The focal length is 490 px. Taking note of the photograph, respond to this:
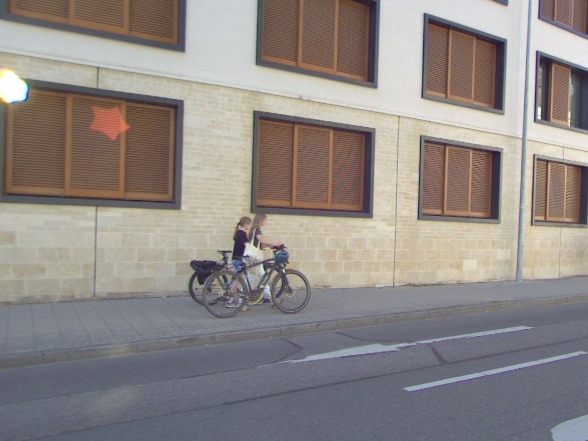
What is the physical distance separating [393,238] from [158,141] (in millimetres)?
5786

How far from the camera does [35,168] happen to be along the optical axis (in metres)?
9.31

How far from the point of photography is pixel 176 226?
993 cm

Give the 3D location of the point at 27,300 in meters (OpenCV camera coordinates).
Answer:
(-4.61, 1.36, 9.07)

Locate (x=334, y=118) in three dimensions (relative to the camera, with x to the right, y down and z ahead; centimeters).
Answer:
(96, -225, 1122)

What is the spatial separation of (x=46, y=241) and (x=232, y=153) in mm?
3703

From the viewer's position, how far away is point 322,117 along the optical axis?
11156 millimetres

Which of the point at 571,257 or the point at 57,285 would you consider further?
the point at 571,257

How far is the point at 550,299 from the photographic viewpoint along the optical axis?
416 inches

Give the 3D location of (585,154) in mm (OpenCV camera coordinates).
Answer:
(9759, -2132, 15388)

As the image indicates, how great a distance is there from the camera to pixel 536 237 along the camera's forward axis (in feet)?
46.9

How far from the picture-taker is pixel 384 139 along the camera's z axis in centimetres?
1176

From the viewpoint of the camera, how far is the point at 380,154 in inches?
459

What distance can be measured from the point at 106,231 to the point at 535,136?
12019 millimetres

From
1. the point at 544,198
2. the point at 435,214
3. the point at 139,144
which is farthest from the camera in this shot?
the point at 544,198

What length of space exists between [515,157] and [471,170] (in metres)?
1.61

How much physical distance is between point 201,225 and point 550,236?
10.9 meters

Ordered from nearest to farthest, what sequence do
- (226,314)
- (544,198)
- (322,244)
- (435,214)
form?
(226,314) < (322,244) < (435,214) < (544,198)

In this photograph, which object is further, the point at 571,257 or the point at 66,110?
the point at 571,257

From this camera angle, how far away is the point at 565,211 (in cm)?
1535

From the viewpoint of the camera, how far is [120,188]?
9693 millimetres

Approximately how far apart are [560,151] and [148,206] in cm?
1249

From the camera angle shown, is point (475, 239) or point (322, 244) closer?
point (322, 244)
